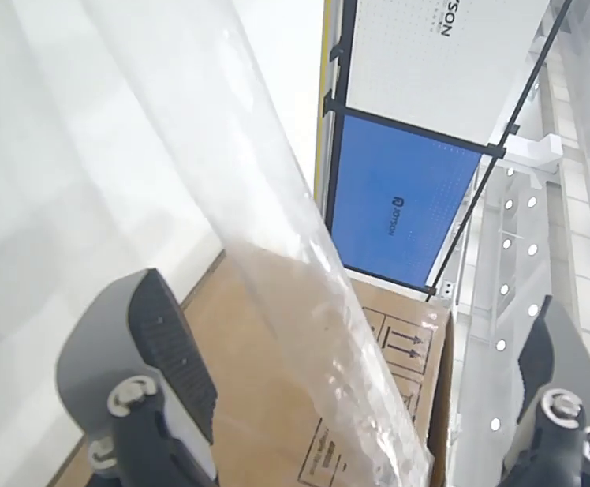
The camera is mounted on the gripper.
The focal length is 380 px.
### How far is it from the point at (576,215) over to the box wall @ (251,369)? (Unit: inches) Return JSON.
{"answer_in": 278.9}

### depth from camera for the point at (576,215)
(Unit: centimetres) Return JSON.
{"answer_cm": 556.3}

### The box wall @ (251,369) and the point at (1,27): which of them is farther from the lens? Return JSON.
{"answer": "box wall @ (251,369)"}

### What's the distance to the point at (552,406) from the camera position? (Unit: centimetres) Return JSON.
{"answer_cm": 7.2}

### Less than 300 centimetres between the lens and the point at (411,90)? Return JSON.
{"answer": true}

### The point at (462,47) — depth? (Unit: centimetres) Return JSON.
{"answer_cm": 190.7}

